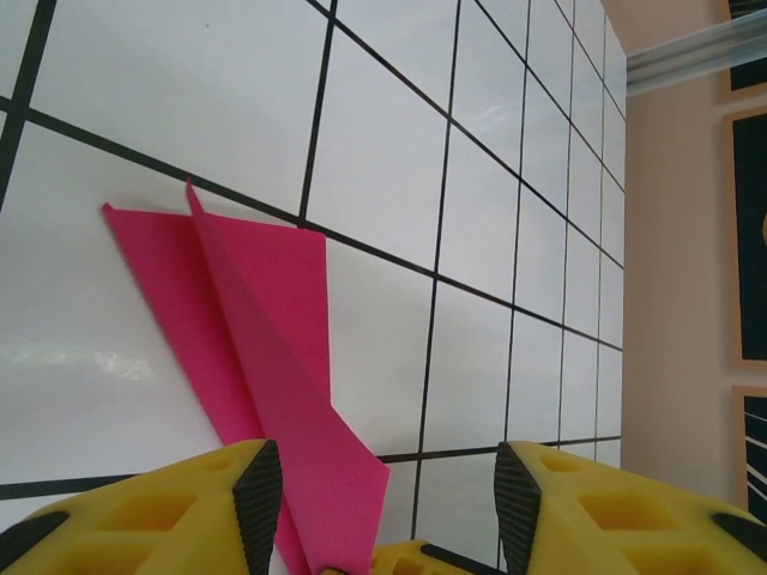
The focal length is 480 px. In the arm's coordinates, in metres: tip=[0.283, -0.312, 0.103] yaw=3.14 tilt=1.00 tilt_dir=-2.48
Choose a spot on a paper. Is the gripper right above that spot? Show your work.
Paper: pixel (235, 290)
Going straight down, the gripper lands at: (162, 410)
Offset right in the picture ≈ 0.021 m
Offset up in the picture ≈ 0.040 m
Picture right, in the arm's axes = (cos(yaw), sin(yaw)) = (cos(3.14), sin(3.14)) = (-1.000, 0.002)
Picture up, in the arm's axes = (-sin(yaw), cos(yaw)) = (-0.002, -1.000)
Move = offset right × picture right + offset up × picture up = 0.021 × (-1.000, 0.002) + 0.040 × (-0.002, -1.000) = (-0.021, -0.040) m
Goal = tip + move = (0.283, -0.312) + (-0.021, -0.040) = (0.262, -0.352) m
Distance to move = √((-0.021)² + (-0.040)²) = 0.045 m
Lined up (within 0.02 m)? 0.045 ≥ 0.02, so no
